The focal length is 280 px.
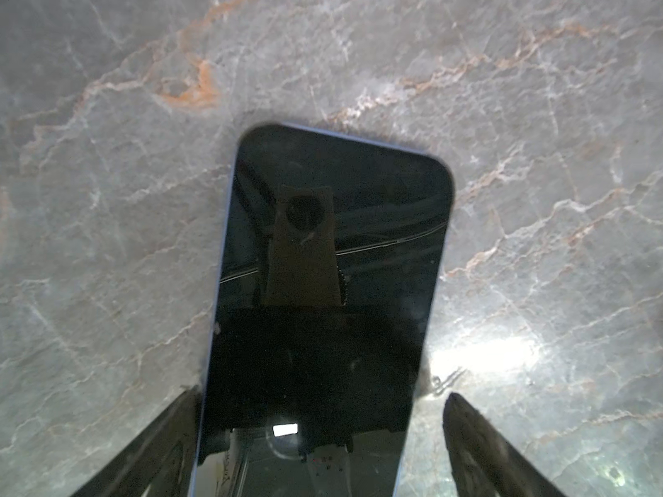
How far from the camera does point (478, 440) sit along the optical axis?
0.074m

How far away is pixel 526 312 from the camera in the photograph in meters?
0.106

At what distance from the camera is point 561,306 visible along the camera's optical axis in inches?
4.22

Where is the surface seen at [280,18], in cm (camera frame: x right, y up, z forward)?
(-1.6, 6.8, 8.6)

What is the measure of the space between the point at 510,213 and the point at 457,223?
0.019m

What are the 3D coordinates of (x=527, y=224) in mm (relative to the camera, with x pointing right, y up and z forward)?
(70, 8, 101)

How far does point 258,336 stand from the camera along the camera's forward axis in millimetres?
96

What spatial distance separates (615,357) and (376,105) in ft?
0.424

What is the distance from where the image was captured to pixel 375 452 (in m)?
0.108

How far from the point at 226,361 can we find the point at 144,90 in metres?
0.087

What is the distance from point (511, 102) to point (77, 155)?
0.472 ft

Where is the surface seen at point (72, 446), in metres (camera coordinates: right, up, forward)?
(-0.095, -0.068, 0.100)

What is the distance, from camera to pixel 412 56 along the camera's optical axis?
9.1 cm

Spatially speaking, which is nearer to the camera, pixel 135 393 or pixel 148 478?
pixel 148 478

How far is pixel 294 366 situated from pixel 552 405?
10.2 cm

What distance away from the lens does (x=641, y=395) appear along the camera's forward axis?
115mm

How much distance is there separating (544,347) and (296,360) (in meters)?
0.094

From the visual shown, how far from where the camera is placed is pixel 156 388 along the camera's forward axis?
9.9 cm

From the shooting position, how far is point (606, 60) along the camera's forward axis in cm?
9.6
